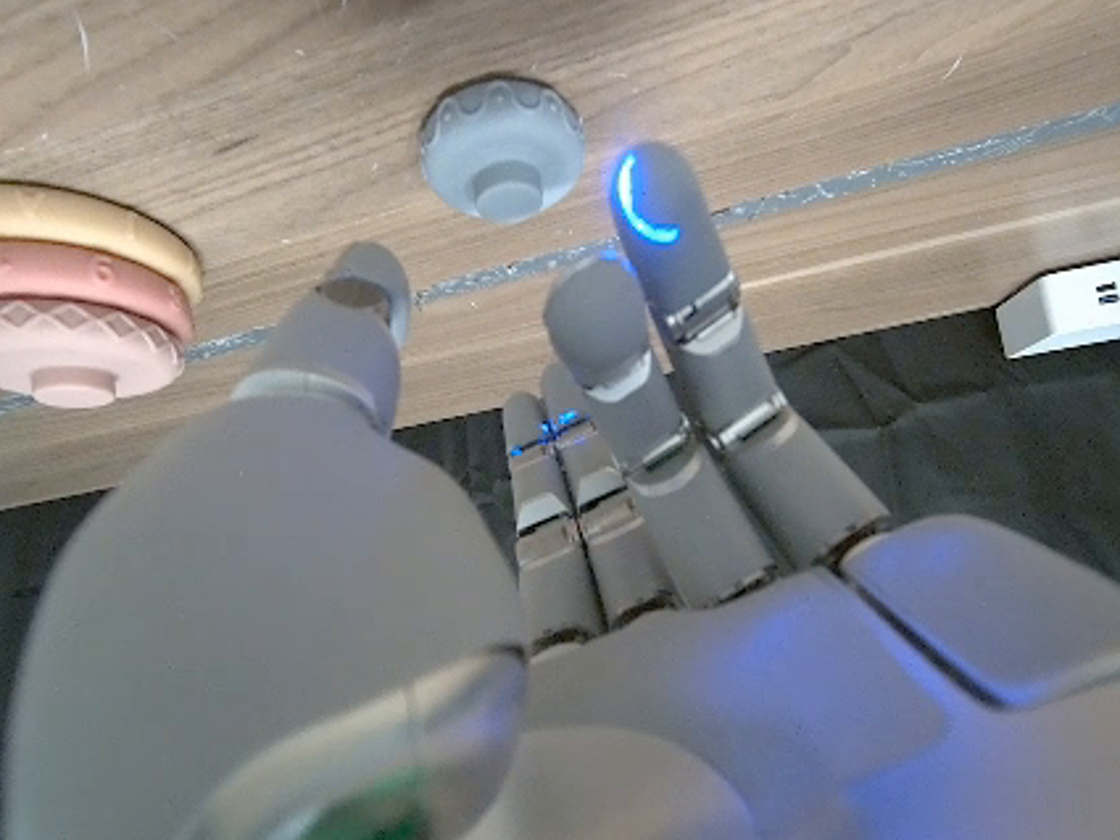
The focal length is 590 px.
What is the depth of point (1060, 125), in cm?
26.1
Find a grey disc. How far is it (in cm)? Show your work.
Position in the image: (499, 148)
Opposite edges: (420, 148), (583, 148)
Size in pixels = 583 - 420 = 163 px
True size ≈ 5.7 cm
Depth = focal length * true size / size in pixels = 590 * 5.7 / 163 = 20.6 cm
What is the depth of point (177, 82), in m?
0.177
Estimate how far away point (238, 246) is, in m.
0.262
